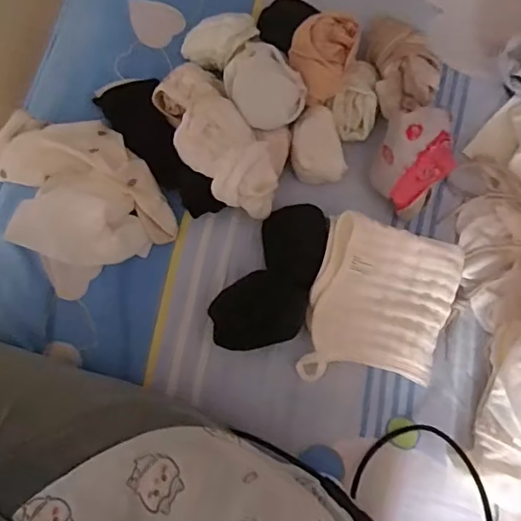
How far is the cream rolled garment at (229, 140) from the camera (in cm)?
50.3
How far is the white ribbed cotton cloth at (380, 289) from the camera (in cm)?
49.4
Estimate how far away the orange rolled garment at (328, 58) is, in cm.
51.8
